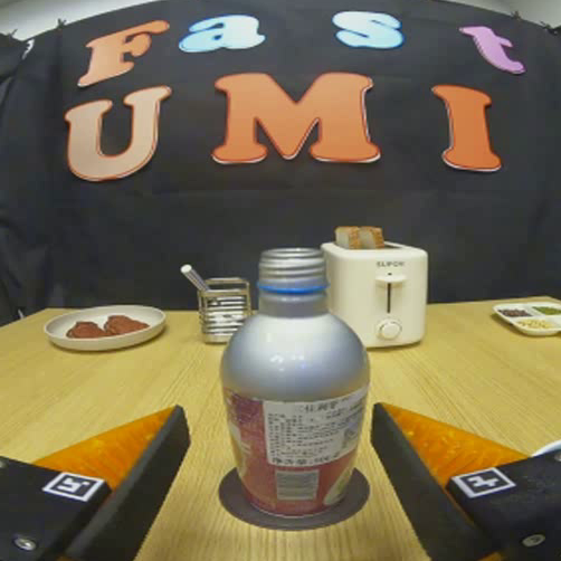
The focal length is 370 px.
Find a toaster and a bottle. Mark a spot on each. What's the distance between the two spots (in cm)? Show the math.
Toaster: pixel (376, 274), depth ≈ 47.5 cm
Bottle: pixel (296, 358), depth ≈ 15.6 cm
Offset across the image ≈ 14.2 cm
Depth offset = 47.5 - 15.6 = 31.9 cm
Distance = √(offset across the image² + depth offset²) = √(14.2² + 31.9²) = 34.9 cm
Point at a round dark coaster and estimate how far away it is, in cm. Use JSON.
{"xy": [231, 490], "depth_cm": 22.1}
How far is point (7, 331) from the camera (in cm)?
64.8
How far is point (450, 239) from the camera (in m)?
0.795
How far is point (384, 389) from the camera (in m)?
0.375
